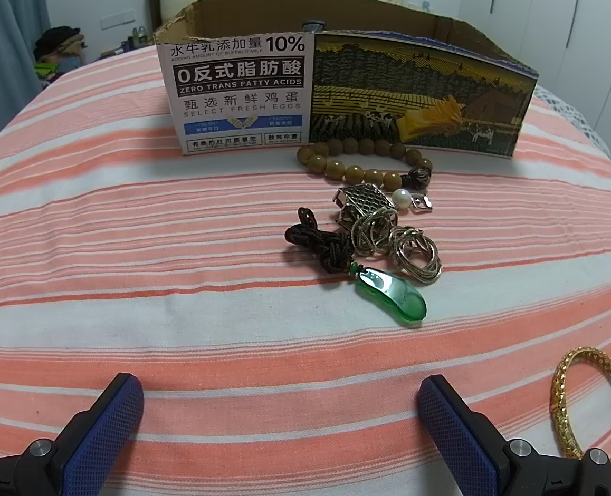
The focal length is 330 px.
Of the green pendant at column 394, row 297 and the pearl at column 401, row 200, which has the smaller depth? the green pendant
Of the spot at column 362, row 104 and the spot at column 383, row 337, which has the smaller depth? the spot at column 383, row 337
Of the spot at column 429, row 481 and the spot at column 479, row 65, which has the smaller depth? the spot at column 429, row 481
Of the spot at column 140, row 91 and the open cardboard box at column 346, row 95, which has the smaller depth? the open cardboard box at column 346, row 95
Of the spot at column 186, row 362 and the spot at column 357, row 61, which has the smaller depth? the spot at column 186, row 362
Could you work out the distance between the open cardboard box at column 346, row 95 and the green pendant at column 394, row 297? 5.2 inches
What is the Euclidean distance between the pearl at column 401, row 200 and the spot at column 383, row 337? 3.2 inches
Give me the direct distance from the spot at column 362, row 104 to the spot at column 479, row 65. 3.7 inches
